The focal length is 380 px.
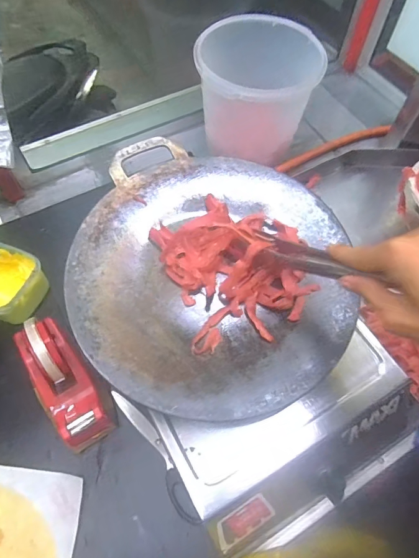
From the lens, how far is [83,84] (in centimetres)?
130.2

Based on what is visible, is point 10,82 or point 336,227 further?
point 10,82

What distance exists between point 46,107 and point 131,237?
1.080 metres

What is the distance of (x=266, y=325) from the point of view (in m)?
0.436

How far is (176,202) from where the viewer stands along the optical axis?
50.5 cm

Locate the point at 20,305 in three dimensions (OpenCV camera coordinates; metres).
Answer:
(-0.273, 0.038, 0.552)

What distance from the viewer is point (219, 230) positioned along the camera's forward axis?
454 millimetres

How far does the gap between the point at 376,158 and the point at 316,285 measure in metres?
0.366

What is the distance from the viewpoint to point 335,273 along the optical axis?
36.2 cm

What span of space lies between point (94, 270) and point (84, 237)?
0.153 ft

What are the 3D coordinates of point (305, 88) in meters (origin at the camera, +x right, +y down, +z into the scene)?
(0.159, -0.316, 0.633)

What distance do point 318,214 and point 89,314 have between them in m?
0.307

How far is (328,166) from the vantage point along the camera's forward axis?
0.701m

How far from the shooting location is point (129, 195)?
499 mm

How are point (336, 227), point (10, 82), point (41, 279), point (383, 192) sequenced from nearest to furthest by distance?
point (336, 227)
point (41, 279)
point (383, 192)
point (10, 82)

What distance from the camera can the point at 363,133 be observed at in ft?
2.495

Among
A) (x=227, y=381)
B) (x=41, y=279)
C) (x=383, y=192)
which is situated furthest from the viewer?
(x=383, y=192)

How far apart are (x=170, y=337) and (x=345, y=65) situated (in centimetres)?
82.4

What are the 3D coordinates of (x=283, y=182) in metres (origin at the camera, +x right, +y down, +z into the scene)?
(0.099, -0.129, 0.510)

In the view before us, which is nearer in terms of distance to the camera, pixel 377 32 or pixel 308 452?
pixel 308 452

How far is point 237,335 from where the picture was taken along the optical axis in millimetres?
431

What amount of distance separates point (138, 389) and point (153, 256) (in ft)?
0.544

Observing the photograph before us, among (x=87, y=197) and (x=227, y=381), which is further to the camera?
(x=87, y=197)
